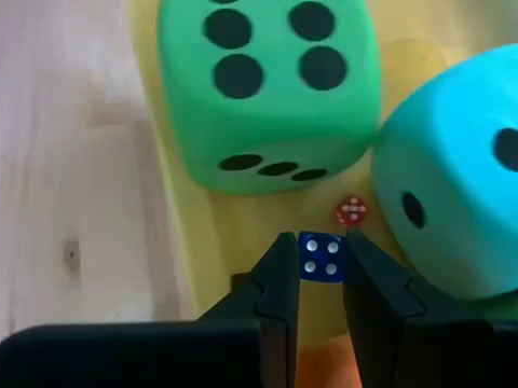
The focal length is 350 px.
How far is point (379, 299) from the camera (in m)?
0.068
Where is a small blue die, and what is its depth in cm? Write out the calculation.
Pixel: (322, 246)
Edge pixels: (322, 233), (322, 281)
Apparent span = 281 − 233 = 48 px
Actual span ≈ 1.4 cm
Distance = focal length × actual span ÷ apparent span = 350 × 1.4 ÷ 48 = 10.2 cm
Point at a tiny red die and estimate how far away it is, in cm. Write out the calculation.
Pixel: (351, 209)
Edge pixels: (338, 222), (363, 202)
Apparent span = √((363 − 338)² + (222 − 202)²) = 32 px
Actual span ≈ 1.7 cm
Distance = focal length × actual span ÷ apparent span = 350 × 1.7 ÷ 32 = 18.6 cm
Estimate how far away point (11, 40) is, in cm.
19.9
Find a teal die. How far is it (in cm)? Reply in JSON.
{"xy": [506, 166], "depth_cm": 11.7}
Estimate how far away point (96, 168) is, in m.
0.186
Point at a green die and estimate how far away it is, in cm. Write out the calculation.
Pixel: (271, 69)
Edge pixels: (166, 97), (379, 97)
Apparent span = 379 − 166 = 213 px
Actual span ≈ 7.4 cm
Distance = focal length × actual span ÷ apparent span = 350 × 7.4 ÷ 213 = 12.2 cm
